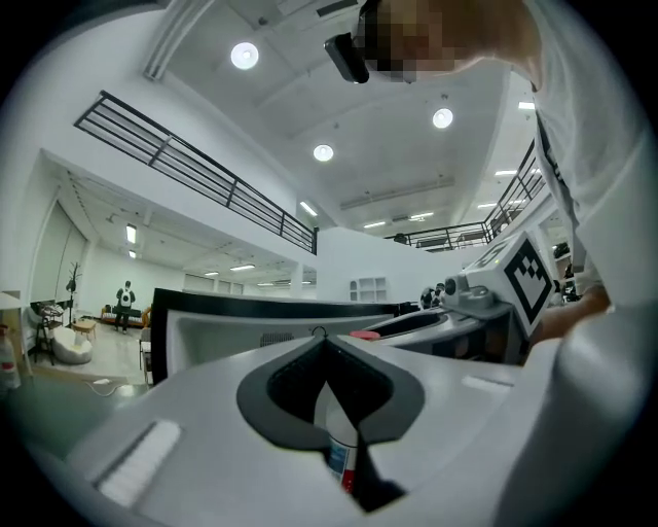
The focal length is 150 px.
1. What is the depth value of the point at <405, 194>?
Approximately 16.4 feet
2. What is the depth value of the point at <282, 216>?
Approximately 13.0 feet
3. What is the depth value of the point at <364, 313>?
Approximately 0.9 feet
